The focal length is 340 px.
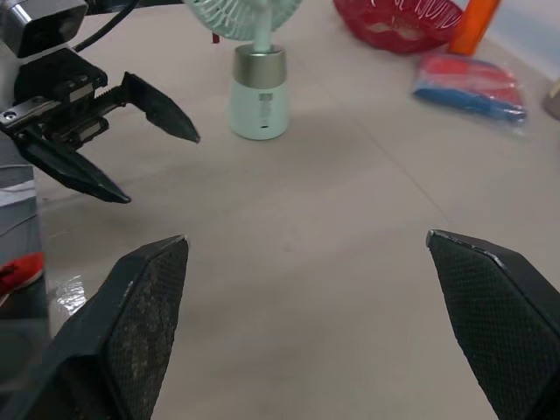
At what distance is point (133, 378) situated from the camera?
0.206ft

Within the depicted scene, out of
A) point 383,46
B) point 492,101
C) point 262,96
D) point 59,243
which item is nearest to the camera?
point 59,243

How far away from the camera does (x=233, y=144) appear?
0.41m

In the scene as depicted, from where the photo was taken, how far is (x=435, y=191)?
1.267ft

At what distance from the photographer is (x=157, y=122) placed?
0.28 metres

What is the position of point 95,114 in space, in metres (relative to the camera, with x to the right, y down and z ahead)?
(-0.142, -0.074, 0.263)

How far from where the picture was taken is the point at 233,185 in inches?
14.66

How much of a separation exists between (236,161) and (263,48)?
0.407 feet

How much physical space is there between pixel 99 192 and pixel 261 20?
0.23m

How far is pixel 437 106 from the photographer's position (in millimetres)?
496

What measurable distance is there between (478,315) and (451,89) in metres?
0.49

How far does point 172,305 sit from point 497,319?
7.2 cm

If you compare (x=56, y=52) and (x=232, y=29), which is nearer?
(x=56, y=52)

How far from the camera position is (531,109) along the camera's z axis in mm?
500

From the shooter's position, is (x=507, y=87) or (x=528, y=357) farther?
(x=507, y=87)

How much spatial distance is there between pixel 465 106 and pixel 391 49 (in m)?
0.16

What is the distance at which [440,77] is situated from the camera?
1.595 ft

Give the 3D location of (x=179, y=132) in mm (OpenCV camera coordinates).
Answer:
(-78, -61, 266)

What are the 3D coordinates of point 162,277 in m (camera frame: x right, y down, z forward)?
(-0.027, 0.015, 0.079)

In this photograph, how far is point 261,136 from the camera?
41.4cm

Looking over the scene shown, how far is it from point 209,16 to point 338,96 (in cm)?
21.9

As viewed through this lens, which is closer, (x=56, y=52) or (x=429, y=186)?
(x=56, y=52)

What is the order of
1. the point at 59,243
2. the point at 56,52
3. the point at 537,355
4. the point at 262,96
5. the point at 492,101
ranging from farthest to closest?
the point at 492,101 > the point at 262,96 > the point at 59,243 > the point at 56,52 > the point at 537,355
